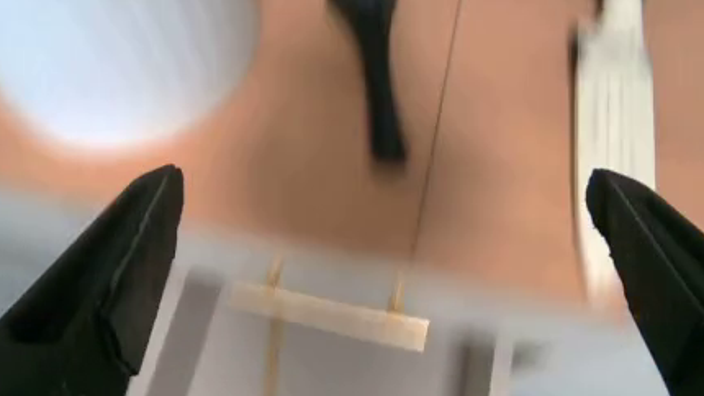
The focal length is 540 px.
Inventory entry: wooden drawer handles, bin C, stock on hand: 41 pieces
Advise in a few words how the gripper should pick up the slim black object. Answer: Grip it across its narrow width.
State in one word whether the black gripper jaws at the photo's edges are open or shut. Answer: Open
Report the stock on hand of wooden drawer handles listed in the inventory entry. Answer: The inventory entry lists 41 pieces in stock.
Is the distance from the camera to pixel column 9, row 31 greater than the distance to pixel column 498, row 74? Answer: Nope.
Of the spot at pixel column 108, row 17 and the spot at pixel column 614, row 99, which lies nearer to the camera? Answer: The spot at pixel column 108, row 17.
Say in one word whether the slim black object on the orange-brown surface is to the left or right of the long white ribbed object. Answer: Left
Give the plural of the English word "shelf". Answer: The plural of "shelf" is "shelves".
